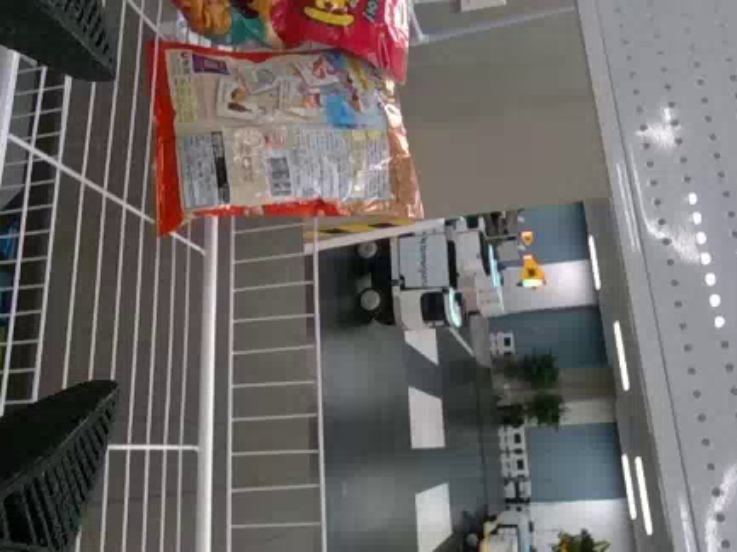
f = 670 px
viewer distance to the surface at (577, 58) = 1.62 meters
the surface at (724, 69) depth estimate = 0.52 meters
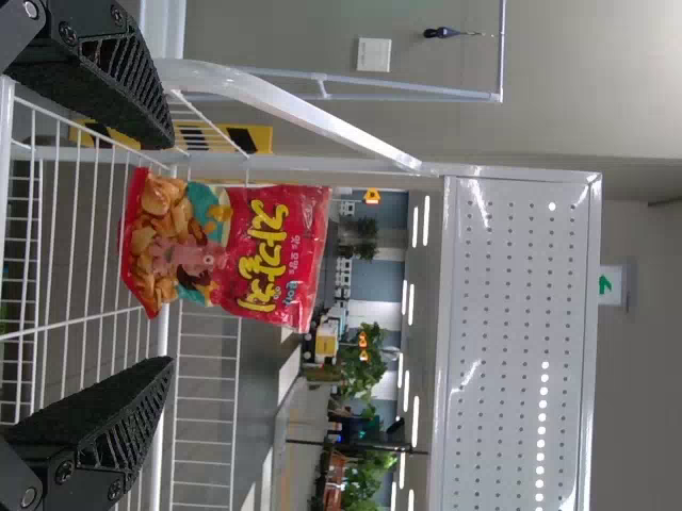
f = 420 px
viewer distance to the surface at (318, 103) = 1.55 meters
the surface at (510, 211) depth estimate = 0.51 meters
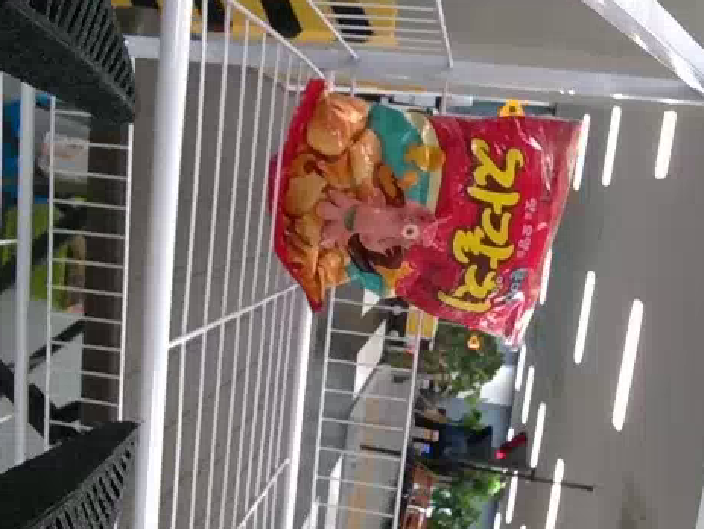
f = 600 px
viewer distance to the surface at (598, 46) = 1.36 meters
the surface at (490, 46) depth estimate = 1.42 meters
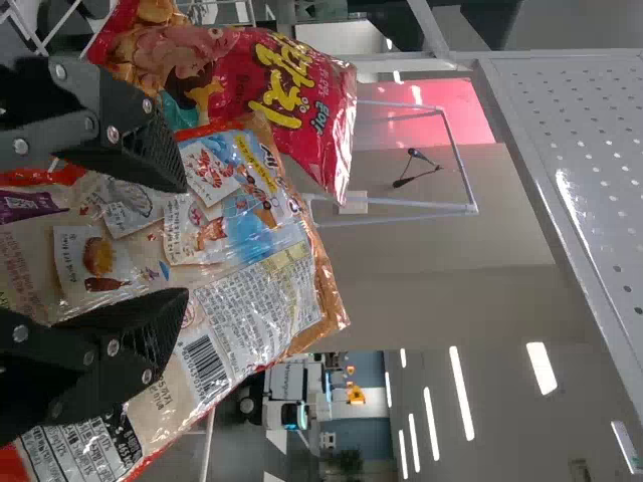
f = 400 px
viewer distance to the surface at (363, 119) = 1.80 meters
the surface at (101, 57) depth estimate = 0.29 meters
